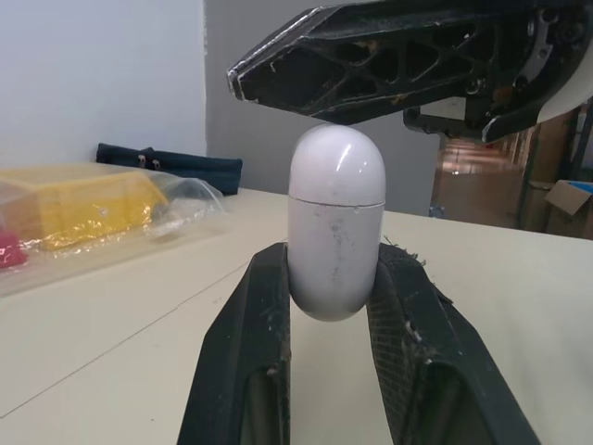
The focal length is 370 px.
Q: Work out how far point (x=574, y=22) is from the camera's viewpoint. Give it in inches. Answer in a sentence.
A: Along the camera's viewing axis, point (x=574, y=22) is 4.1 in out.
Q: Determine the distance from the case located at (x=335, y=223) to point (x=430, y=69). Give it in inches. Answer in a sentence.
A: The segment joining the case located at (x=335, y=223) and point (x=430, y=69) has a length of 2.1 in.
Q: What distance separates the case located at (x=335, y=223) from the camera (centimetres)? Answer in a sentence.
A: The case located at (x=335, y=223) is at a depth of 7.5 cm.
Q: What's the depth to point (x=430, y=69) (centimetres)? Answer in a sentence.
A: Relative to the camera, point (x=430, y=69) sits at a depth of 9.7 cm.
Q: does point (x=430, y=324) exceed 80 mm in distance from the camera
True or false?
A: False.
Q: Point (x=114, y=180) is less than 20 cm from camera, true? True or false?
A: False.
